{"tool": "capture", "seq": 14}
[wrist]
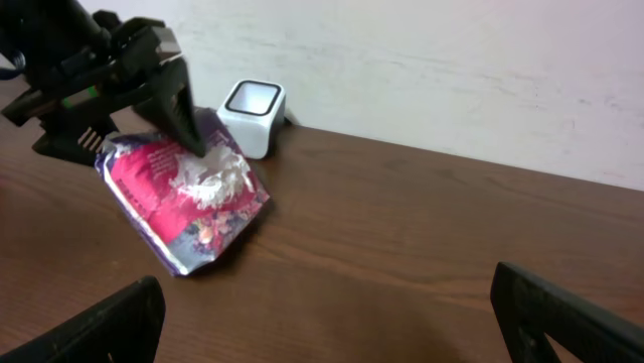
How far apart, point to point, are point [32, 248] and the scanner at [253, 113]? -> 29.3 cm
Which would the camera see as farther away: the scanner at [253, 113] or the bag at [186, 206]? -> The scanner
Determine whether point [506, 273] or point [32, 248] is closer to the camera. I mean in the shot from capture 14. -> Point [506, 273]
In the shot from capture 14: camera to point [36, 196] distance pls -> 37.1 cm
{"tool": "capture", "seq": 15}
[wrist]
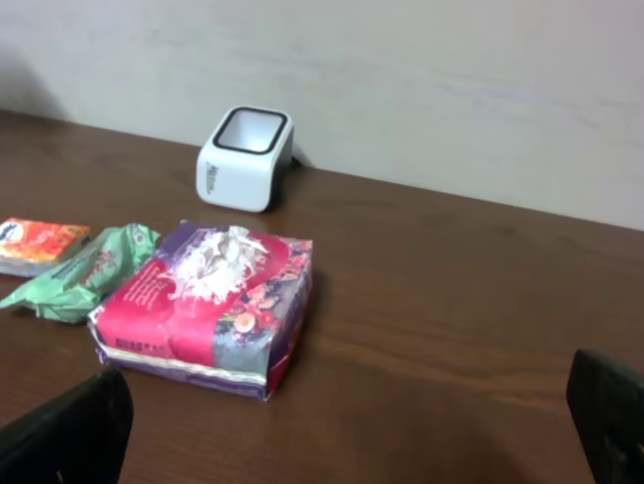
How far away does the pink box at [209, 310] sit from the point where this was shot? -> 27.5 cm
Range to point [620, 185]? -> 52.8 cm
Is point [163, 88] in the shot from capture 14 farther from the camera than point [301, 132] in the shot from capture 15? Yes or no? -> No
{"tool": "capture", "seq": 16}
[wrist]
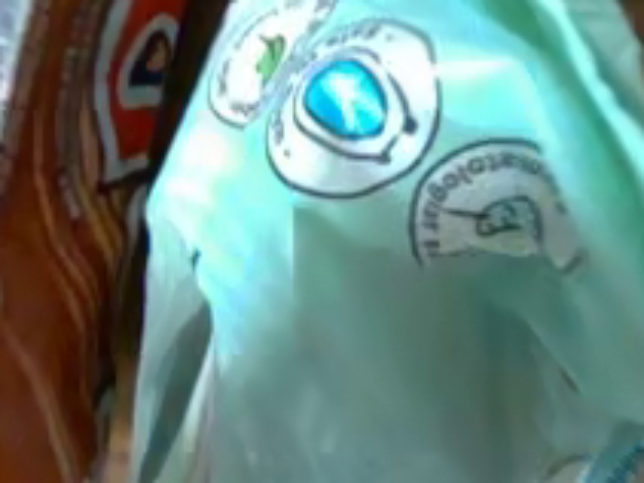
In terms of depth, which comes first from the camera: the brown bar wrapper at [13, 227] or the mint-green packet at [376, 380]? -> The mint-green packet
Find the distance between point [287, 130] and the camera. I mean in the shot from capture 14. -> 60.2 cm
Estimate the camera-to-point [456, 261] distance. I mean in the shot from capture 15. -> 45.2 cm
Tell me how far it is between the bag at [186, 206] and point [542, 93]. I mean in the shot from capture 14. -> 54.0 cm
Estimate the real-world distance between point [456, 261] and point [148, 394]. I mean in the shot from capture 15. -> 31.3 cm
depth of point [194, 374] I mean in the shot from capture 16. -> 8.8 cm
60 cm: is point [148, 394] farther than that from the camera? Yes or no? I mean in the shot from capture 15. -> No
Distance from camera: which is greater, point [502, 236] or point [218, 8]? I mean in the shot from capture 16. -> Point [218, 8]
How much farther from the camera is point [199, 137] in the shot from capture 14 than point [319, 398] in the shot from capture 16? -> 18.5 cm
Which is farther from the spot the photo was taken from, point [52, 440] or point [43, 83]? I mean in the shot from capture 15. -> Point [43, 83]
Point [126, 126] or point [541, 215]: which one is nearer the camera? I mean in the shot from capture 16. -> Point [541, 215]
